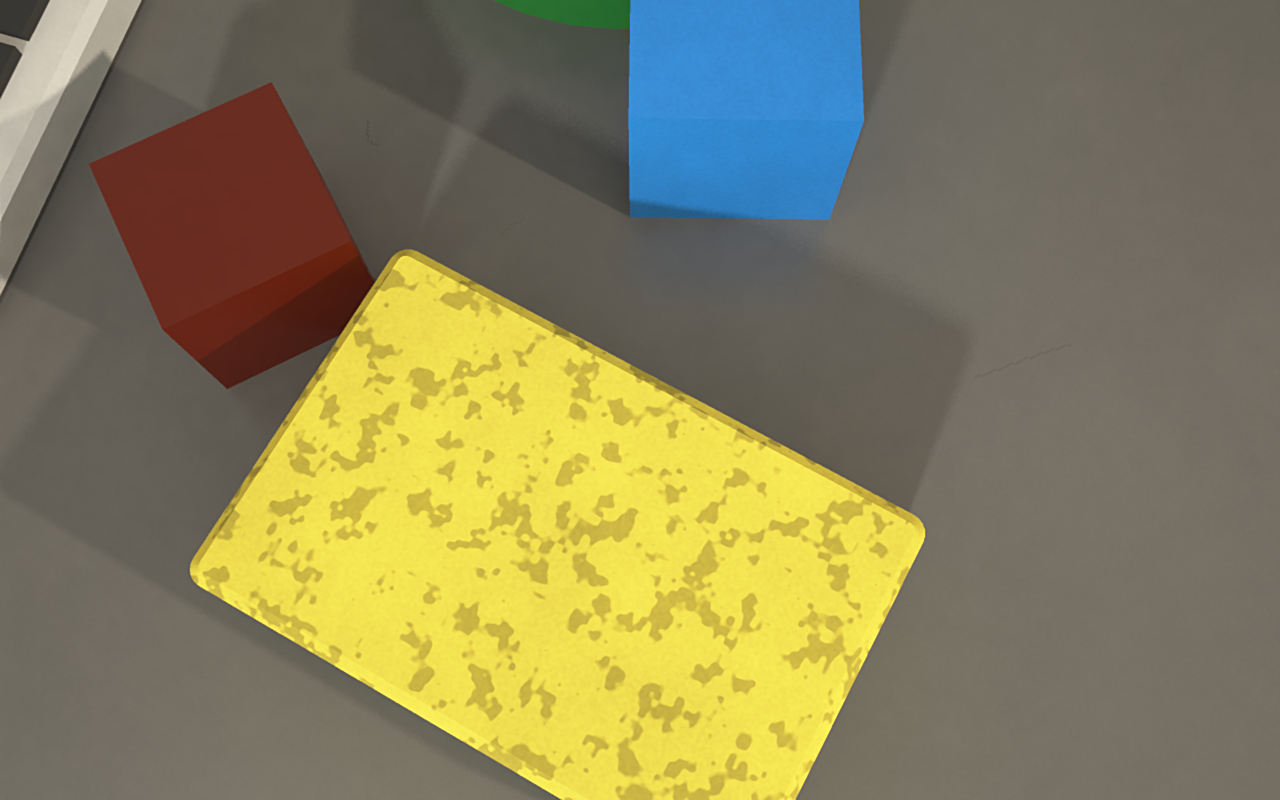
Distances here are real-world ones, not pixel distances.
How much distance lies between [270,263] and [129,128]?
6.9cm

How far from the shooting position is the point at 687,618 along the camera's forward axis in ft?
0.634

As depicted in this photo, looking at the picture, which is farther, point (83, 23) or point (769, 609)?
point (83, 23)

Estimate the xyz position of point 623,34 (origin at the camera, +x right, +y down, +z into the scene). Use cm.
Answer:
(-0.3, -7.6, 25.9)

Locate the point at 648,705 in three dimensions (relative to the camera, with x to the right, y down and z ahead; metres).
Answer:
(0.001, 0.046, 0.190)

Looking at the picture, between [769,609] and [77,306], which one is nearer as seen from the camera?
[769,609]

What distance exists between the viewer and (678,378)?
0.238 m

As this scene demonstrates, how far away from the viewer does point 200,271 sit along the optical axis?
0.208 meters

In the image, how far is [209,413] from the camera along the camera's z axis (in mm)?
236

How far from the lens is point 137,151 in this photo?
0.214 metres

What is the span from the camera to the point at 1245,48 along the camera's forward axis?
0.848 feet

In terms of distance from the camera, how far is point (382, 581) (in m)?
0.195

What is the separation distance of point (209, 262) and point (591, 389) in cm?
6.7

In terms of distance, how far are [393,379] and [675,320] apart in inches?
2.41

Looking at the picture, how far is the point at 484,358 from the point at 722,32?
0.227ft

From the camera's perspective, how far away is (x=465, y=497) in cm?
19.9

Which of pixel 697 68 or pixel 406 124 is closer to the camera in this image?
pixel 697 68
